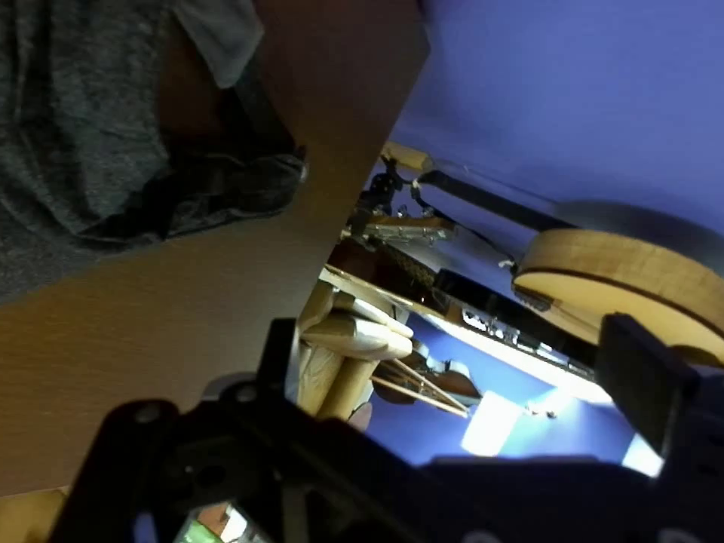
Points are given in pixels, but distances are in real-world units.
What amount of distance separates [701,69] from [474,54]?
0.586ft

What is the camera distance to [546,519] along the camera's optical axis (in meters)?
0.08

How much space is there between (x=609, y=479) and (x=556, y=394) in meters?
4.04

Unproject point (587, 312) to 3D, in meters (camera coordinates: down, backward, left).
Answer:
(0.051, -0.691, -0.278)

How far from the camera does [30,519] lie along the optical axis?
1.44 meters

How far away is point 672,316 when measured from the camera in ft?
1.89

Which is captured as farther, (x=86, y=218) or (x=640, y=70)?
(x=640, y=70)

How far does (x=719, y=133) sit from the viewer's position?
1.424 ft

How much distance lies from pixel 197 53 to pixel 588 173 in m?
0.46

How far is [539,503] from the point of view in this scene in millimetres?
87

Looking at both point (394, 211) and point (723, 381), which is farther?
point (394, 211)

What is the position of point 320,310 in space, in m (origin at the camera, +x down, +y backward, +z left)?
(0.150, -2.133, 0.163)

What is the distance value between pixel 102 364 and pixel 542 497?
26.0 cm

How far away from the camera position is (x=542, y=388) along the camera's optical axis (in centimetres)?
385.0

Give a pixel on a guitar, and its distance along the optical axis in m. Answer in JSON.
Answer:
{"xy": [665, 274], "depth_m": 0.566}

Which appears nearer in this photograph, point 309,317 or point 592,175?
point 592,175

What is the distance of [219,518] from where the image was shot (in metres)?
2.27

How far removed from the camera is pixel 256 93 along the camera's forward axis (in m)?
0.29
